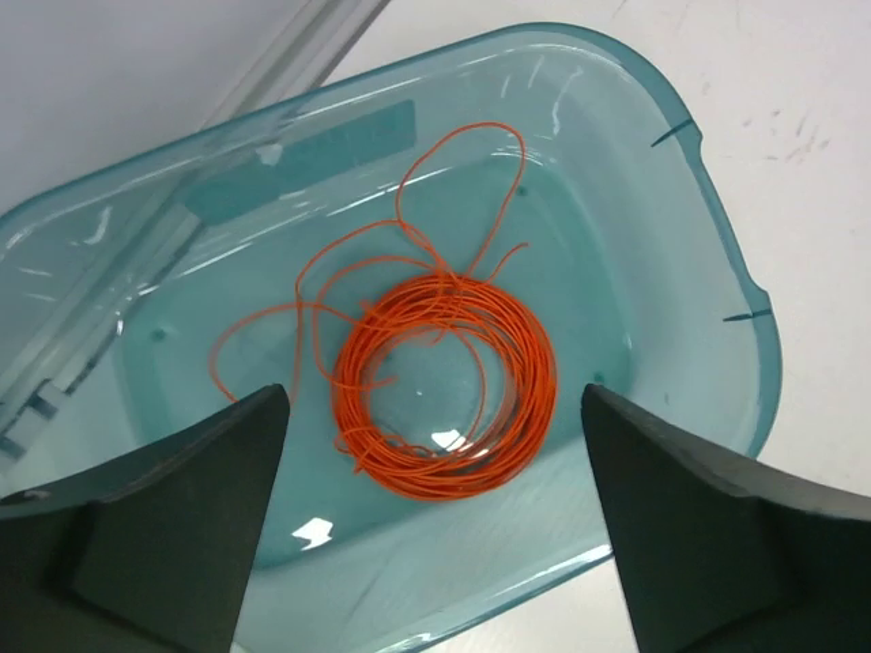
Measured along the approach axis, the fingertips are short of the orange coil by 14.2 cm.
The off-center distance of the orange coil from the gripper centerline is 1.1 cm to the right.
